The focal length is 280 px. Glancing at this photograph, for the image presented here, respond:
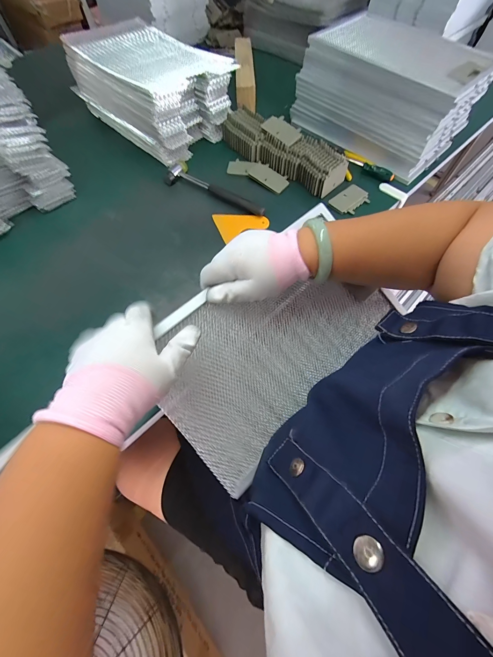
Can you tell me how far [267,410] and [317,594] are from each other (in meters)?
0.20

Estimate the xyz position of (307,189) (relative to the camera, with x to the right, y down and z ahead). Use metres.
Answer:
(0.130, -0.296, 0.588)

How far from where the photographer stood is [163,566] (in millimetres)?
856

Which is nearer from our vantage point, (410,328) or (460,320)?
(460,320)

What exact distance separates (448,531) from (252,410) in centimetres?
22.0

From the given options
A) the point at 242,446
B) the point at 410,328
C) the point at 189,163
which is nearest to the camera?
the point at 410,328

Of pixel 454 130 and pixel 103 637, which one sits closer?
pixel 103 637

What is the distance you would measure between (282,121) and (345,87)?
0.469 feet

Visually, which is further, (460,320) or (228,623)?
(228,623)

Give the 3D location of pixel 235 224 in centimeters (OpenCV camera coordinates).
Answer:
(-2.2, -20.5, 54.0)

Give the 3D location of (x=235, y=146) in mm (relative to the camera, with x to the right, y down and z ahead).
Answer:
(-24, -420, 635)

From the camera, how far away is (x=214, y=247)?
0.52m

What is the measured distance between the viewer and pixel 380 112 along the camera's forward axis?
0.56 metres

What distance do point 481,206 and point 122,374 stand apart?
38.0 centimetres

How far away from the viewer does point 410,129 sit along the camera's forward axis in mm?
543

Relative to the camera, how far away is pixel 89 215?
1.872 ft

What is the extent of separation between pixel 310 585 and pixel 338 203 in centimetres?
60.1

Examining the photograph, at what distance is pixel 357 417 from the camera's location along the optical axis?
0.21 meters

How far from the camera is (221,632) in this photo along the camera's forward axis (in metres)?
0.82

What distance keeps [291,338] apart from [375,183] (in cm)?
45.6

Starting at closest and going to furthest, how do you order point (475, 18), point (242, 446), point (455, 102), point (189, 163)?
point (242, 446), point (455, 102), point (189, 163), point (475, 18)

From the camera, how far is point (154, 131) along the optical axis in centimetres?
56.4

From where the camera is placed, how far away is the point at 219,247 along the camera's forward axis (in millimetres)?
519
